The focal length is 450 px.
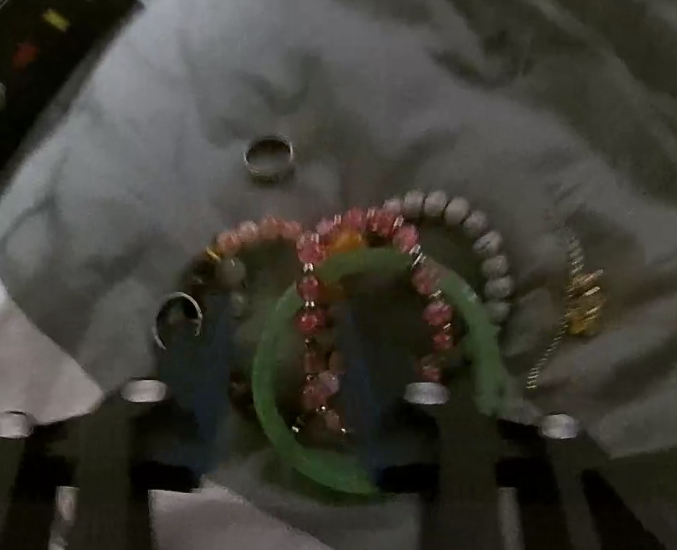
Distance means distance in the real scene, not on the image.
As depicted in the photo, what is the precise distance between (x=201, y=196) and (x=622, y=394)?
0.542 feet

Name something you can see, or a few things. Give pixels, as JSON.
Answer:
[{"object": "silver ring", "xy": [267, 157]}, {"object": "pink bead bracelet", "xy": [316, 312]}, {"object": "gold chain", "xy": [581, 298]}, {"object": "green bangle", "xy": [282, 433]}, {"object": "grey bead bracelet", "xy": [490, 255]}]

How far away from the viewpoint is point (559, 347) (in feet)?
0.431

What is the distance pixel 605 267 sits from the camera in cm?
13.6

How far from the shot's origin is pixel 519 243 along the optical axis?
14.2 centimetres

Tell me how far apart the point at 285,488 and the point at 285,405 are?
0.027 meters

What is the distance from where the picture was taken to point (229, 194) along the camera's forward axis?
0.529 feet

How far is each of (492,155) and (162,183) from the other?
127 mm

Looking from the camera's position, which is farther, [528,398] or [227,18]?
[227,18]

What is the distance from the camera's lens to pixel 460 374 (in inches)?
5.24

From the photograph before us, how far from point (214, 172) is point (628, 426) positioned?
0.174 m

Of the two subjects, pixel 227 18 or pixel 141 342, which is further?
pixel 227 18

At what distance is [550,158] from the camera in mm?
150

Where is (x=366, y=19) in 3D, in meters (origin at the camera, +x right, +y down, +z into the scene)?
(0.015, -0.113, 0.177)

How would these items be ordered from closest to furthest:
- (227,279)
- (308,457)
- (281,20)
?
(308,457) < (227,279) < (281,20)

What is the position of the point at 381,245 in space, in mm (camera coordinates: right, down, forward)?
(14, -10, 146)

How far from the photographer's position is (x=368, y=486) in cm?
12.0

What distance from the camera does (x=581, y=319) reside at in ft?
0.436
